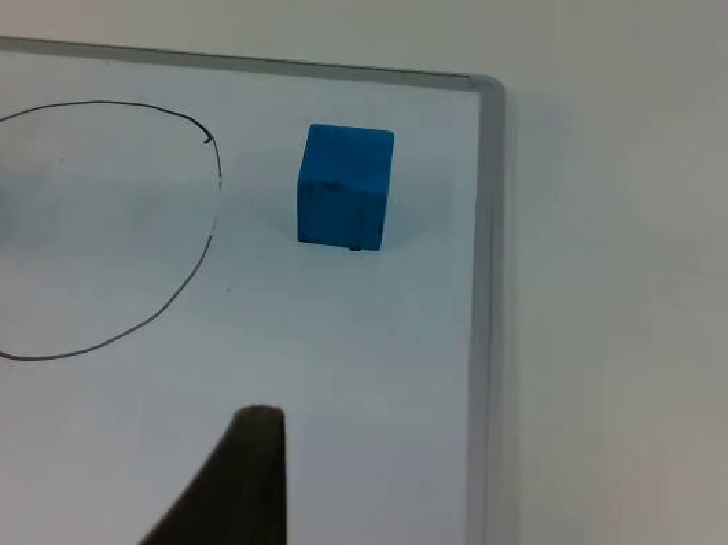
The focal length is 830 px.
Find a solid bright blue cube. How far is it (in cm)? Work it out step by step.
Location: (346, 161)
Edge pixels: (337, 244), (349, 128)
Apparent size = √((349 − 337)² + (244 − 128)²) = 117 px
True size ≈ 6.7 cm
Distance = focal length × true size ÷ apparent size = 830 × 6.7 ÷ 117 = 47.5 cm
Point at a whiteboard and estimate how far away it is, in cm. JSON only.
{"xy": [76, 449], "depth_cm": 40.8}
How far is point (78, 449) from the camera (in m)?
0.408
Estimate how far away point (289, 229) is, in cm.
50.0
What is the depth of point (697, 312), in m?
0.463
